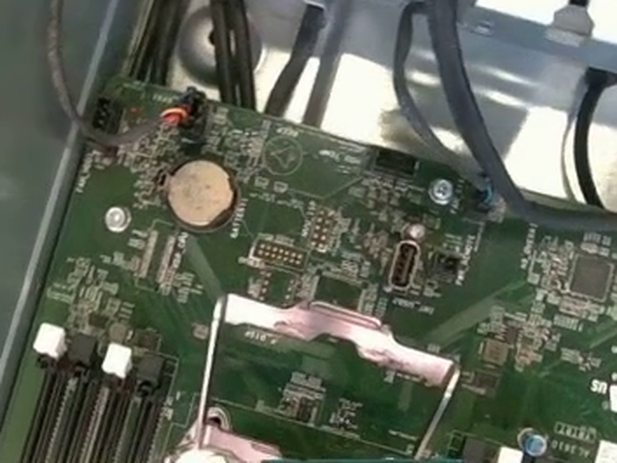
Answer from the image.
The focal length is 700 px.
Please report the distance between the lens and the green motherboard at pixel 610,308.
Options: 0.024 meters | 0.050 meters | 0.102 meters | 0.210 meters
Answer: 0.210 meters
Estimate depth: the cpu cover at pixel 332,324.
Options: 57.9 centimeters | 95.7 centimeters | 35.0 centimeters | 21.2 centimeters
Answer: 21.2 centimeters
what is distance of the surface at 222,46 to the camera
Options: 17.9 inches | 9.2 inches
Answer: 9.2 inches
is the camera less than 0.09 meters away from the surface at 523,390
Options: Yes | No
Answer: No
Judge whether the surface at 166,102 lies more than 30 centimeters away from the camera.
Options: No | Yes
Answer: No
